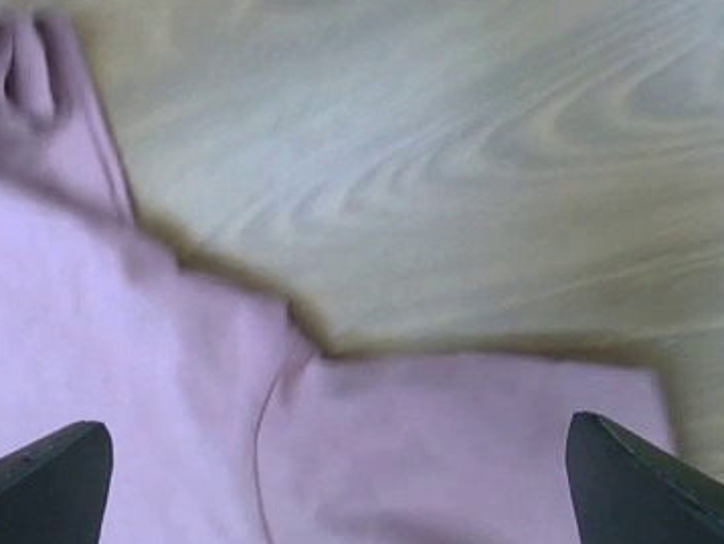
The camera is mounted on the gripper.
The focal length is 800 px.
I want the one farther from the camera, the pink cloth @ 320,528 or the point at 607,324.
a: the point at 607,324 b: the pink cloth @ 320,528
b
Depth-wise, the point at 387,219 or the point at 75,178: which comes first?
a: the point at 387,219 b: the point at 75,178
a
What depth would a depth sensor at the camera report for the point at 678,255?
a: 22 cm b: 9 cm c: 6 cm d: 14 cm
a
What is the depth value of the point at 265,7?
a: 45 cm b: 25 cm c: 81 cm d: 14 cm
b
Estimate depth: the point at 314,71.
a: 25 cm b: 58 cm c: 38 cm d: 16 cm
a
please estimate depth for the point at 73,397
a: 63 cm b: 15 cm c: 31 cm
c
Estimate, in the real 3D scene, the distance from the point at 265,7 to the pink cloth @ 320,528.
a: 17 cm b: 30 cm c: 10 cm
a
